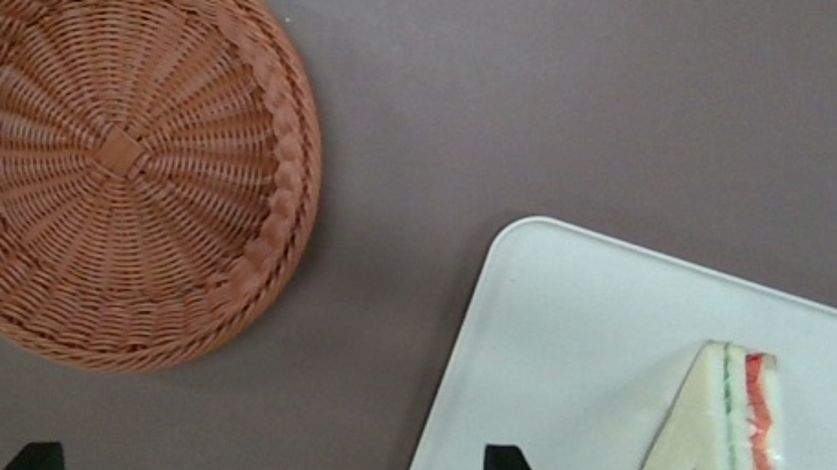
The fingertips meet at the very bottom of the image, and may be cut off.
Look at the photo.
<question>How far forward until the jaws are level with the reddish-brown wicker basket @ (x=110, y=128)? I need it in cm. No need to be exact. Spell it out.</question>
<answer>Thirty-six centimetres</answer>
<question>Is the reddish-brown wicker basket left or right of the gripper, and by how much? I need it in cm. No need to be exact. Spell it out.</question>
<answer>Left: fourteen centimetres</answer>
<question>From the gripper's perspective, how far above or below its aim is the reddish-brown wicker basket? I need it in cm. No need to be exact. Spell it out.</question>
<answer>Up: six centimetres</answer>
